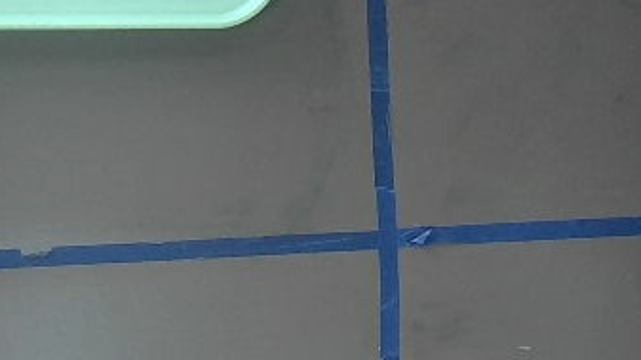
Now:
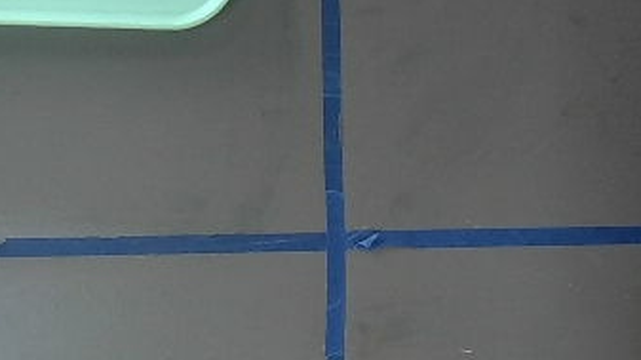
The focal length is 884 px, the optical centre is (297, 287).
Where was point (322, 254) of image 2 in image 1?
[373, 253]
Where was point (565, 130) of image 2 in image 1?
[620, 117]
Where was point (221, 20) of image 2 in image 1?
[265, 16]
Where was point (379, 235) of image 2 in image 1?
[432, 231]
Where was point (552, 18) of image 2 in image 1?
[603, 3]
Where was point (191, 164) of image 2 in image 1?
[238, 166]
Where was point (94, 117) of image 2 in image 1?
[138, 120]
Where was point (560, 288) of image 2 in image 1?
[619, 280]
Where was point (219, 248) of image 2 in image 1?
[269, 250]
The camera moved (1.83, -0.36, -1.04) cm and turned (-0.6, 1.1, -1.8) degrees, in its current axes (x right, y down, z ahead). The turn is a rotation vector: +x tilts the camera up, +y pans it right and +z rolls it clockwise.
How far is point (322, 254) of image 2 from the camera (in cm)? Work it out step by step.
In image 1: (373, 253)
Lens distortion: small
Without the rotation = (373, 253) rotated by (0.6, -1.1, 1.8) degrees = (357, 246)
Shift in x = 357 - 322 = 35 px
Pixels from centre = 357 - 297 = 60 px
Depth = (focal length * move right - pixels from centre * move ahead) / shift = (884 * 1.83 - 60 * (-1.04)) / 35 = (1617.72 - (-62.4)) / 35 = 1680.12 / 35 = 48.0 cm
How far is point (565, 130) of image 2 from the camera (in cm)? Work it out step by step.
In image 1: (620, 117)
Lens distortion: small
Without the rotation = (620, 117) rotated by (0.6, -1.1, 1.8) degrees = (607, 119)
Shift in x = 607 - 565 = 42 px
Pixels from centre = 607 - 297 = 310 px
Depth = (focal length * move right - pixels from centre * move ahead) / shift = (884 * 1.83 - 310 * (-1.04)) / 42 = (1617.72 - (-322.4)) / 42 = 1940.12 / 42 = 46.2 cm
